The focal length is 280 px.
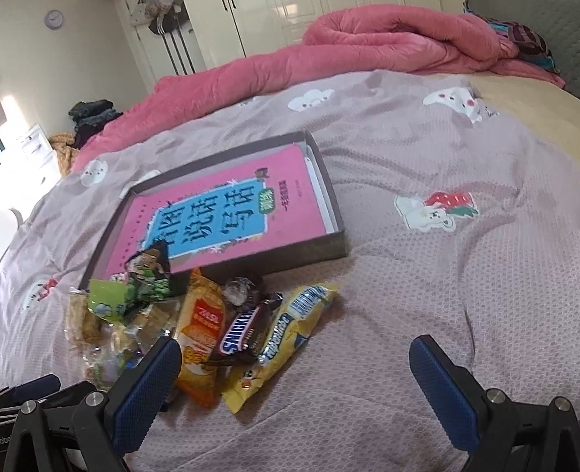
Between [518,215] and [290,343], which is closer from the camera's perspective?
[290,343]

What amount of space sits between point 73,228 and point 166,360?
49.1 centimetres

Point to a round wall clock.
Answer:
(55, 18)

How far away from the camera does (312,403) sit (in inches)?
5.91

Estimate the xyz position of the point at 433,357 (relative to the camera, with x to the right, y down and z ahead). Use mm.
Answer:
(52, 43, 82)

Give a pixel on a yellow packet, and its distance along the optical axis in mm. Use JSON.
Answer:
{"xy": [286, 335], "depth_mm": 177}

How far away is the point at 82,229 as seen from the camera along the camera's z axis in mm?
402

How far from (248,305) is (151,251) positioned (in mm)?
98

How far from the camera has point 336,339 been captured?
7.06 inches

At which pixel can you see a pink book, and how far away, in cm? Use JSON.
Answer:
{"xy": [228, 213], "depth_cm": 32.1}

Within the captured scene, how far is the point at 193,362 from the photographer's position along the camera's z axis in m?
0.161

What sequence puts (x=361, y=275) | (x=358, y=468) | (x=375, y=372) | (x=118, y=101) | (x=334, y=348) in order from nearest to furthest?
(x=358, y=468)
(x=375, y=372)
(x=334, y=348)
(x=361, y=275)
(x=118, y=101)

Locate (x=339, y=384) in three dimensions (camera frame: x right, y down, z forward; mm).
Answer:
(31, 93, 154)

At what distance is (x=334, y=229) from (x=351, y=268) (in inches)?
2.07

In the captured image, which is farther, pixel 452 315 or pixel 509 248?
pixel 509 248

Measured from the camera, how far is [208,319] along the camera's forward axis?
191 mm

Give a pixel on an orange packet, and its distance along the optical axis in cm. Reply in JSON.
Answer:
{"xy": [204, 330], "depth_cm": 18.2}

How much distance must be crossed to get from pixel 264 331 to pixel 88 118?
2.355m

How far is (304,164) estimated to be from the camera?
1.147 ft

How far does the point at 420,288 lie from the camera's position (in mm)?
184

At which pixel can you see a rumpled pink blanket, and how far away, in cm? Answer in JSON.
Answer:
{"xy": [390, 42], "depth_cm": 70.0}

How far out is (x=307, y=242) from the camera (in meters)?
0.217
